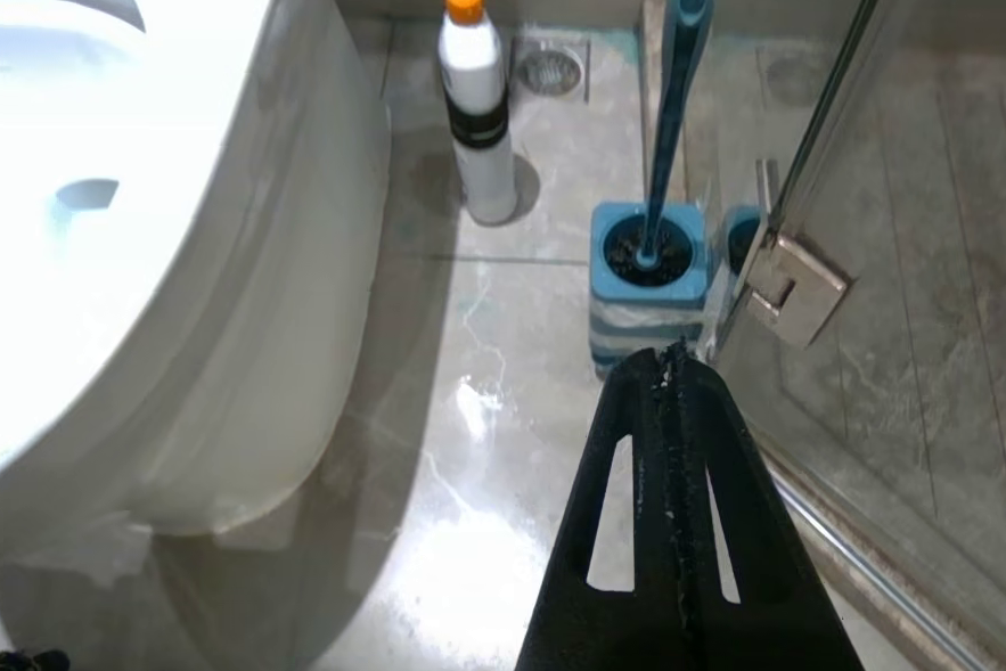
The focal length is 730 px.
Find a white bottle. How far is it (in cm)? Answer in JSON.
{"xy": [473, 55], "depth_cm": 63.0}
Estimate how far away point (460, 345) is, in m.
0.784
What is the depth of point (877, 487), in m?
0.700
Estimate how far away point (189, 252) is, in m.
0.367
